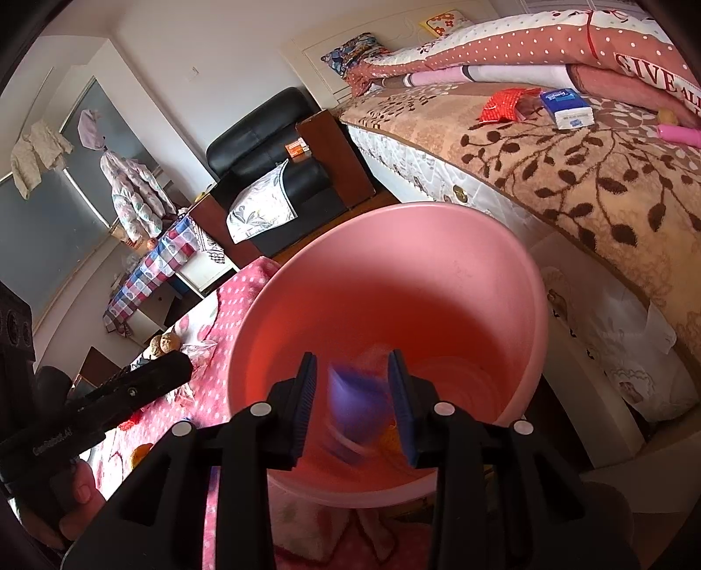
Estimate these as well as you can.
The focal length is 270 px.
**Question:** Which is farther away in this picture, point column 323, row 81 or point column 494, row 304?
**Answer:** Point column 323, row 81 is further.

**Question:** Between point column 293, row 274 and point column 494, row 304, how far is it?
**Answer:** Close to 18.2 cm.

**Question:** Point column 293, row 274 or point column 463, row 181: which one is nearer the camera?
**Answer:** Point column 293, row 274 is closest.

